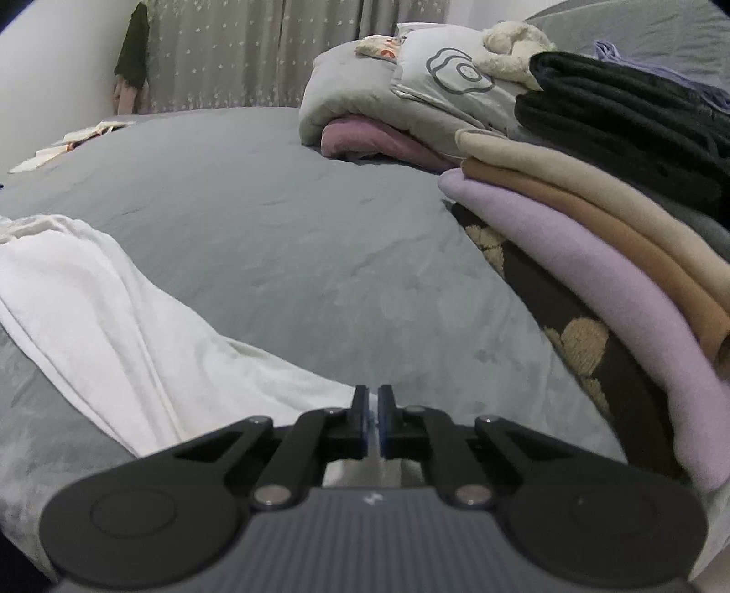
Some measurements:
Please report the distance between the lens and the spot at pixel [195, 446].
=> I'd estimate 2.8 inches.
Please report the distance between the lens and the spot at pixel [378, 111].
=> I'd estimate 21.5 inches.
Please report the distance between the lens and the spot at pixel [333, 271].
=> I'd estimate 10.9 inches.
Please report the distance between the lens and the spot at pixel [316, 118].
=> I'd estimate 24.0 inches.
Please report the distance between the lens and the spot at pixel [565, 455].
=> I'd estimate 2.6 inches.
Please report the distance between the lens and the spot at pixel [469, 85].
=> I'd estimate 20.6 inches.
